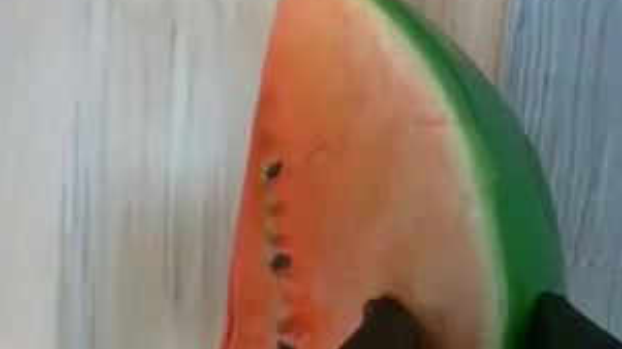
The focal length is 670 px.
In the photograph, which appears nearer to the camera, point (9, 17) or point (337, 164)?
point (337, 164)

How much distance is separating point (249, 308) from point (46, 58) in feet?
0.246

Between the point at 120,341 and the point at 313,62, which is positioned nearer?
the point at 313,62

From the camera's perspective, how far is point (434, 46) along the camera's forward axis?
0.344 feet

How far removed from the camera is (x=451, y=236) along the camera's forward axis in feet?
0.311

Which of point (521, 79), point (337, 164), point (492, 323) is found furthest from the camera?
point (521, 79)

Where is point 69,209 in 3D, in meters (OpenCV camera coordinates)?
(-0.053, 0.008, 0.158)

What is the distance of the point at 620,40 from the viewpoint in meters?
0.151

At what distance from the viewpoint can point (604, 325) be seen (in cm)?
15.3

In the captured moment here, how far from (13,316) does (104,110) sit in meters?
0.051

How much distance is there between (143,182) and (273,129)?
0.048 m

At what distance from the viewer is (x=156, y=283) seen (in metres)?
0.157

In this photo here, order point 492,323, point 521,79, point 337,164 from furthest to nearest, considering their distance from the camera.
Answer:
point 521,79, point 337,164, point 492,323

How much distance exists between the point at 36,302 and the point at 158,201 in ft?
0.118

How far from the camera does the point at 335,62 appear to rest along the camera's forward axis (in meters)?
0.112

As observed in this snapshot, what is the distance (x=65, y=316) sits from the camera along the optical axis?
0.159 meters

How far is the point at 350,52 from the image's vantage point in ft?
0.361

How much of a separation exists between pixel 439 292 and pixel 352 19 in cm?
4.6

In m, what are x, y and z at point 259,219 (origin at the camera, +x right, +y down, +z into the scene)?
(-0.009, 0.008, 0.124)

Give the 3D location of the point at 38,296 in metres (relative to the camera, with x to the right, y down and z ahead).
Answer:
(-0.061, 0.028, 0.159)

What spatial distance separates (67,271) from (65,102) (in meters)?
0.038

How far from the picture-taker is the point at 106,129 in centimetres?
15.7

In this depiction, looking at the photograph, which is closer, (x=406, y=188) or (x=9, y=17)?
(x=406, y=188)
